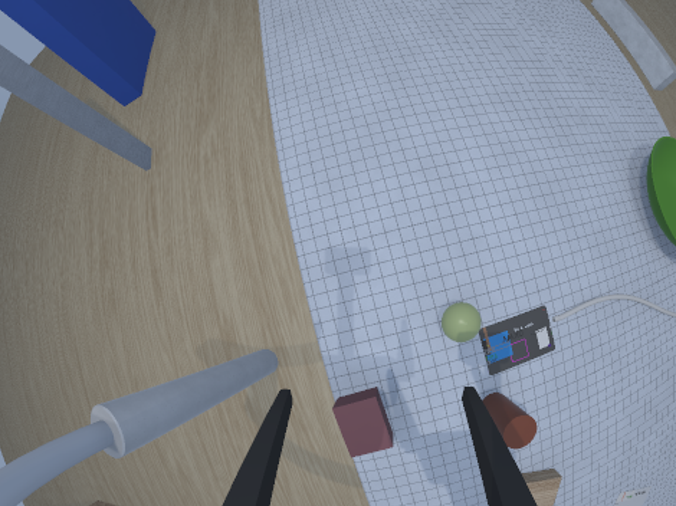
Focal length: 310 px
Query: What is the current distance between the fingertips and the block located at (363, 423), in cm?
Result: 17.0 centimetres.
Query: Sideways, where's the cylinder compared to the fingertips, in cm?
Result: 11.7 centimetres to the right.
Query: Camera view: the ball left or right of the gripper?
Result: Right.
Query: whats the distance to the block located at (542, 486) from the gripper fingers
In cm, please.
Result: 30.8 centimetres.
Query: Need depth of the card located at (517, 339) from the camera. In cm, please.
Result: 30.6 centimetres.
Query: how much further forward from the fingertips to the ball
In cm, please.
Result: 13.6 centimetres.
